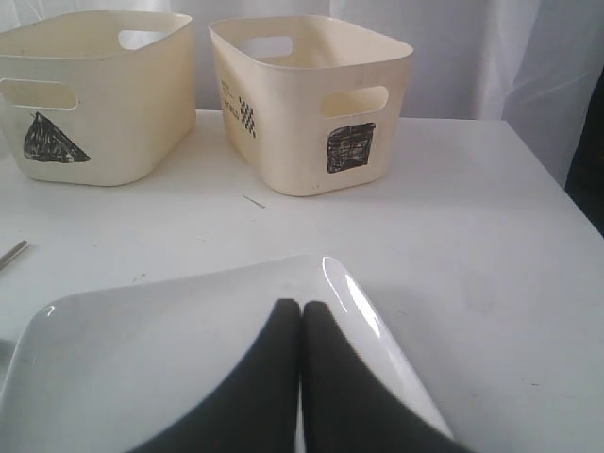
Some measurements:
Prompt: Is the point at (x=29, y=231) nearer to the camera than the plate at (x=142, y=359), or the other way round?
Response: the plate at (x=142, y=359)

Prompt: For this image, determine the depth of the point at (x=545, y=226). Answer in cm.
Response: about 48.9 cm

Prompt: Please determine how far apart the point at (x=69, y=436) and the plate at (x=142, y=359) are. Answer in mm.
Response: about 65 mm

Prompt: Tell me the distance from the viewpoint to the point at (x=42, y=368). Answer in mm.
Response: about 324 mm

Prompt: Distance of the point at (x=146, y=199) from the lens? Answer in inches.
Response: about 20.9 in

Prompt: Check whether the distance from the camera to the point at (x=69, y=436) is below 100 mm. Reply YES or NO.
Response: NO

